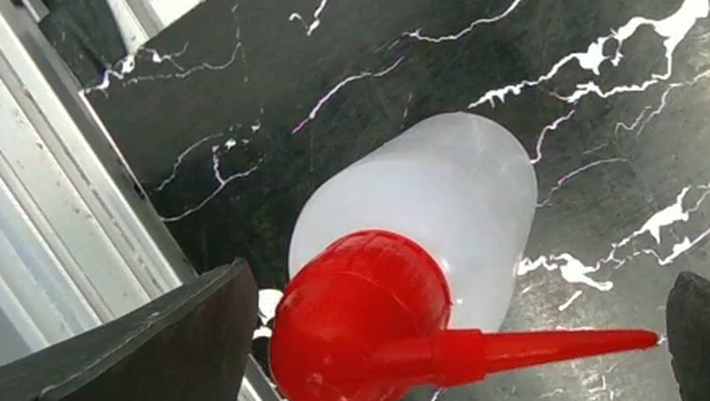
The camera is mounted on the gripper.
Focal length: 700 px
Question: Guess how far point <631, 71> is from the lens.
A. 9.3 inches B. 14.7 inches C. 23.1 inches D. 36.5 inches
Answer: A. 9.3 inches

Question: Depth to point <384, 92>, please.
A. 5.4 inches B. 10.5 inches C. 20.4 inches
Answer: B. 10.5 inches

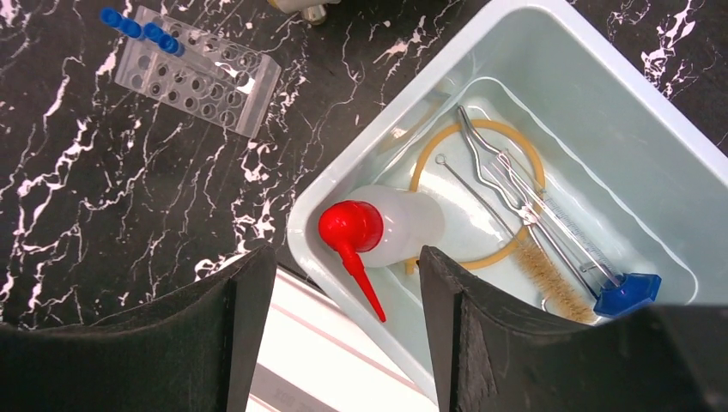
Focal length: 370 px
Question: Guess how far point <241, 251> is from the lens.
A. 14.9 inches B. 7.8 inches
Answer: A. 14.9 inches

Question: Depth to point <497, 185>, please.
A. 6.5 inches B. 13.6 inches
Answer: B. 13.6 inches

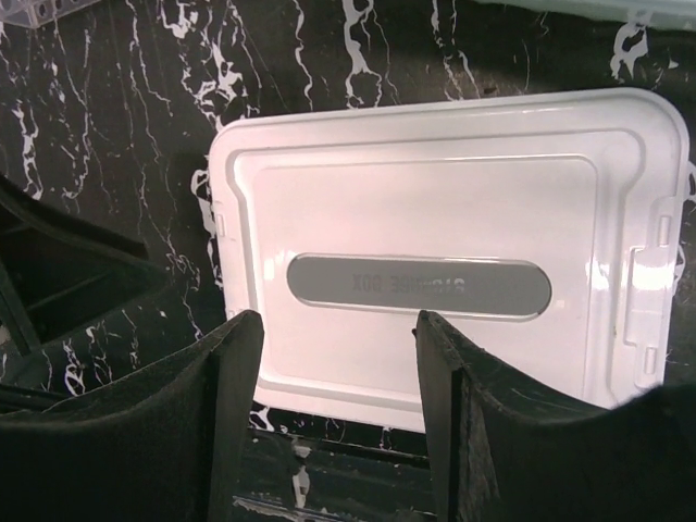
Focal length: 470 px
Question: Guess how far point <150, 464> is from the lens.
A. 2.7 inches B. 1.5 inches
Answer: A. 2.7 inches

Question: Depth to point <294, 108>, please.
A. 6.1 inches B. 12.5 inches
Answer: B. 12.5 inches

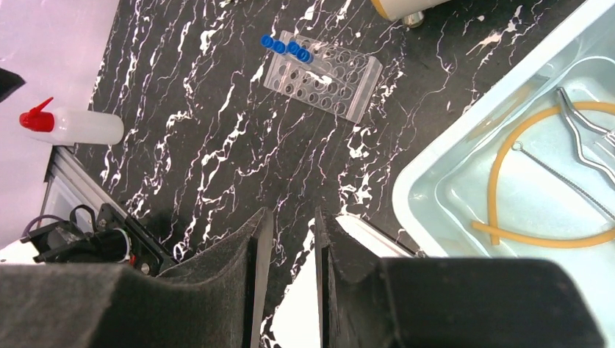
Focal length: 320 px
Question: Guess how far point <292, 214> is from the lens.
A. 11.7 inches B. 17.4 inches C. 25.8 inches D. 38.2 inches
Answer: B. 17.4 inches

Question: Depth to point <81, 85>, please.
A. 66.6 inches B. 16.4 inches C. 26.1 inches D. 41.7 inches
Answer: C. 26.1 inches

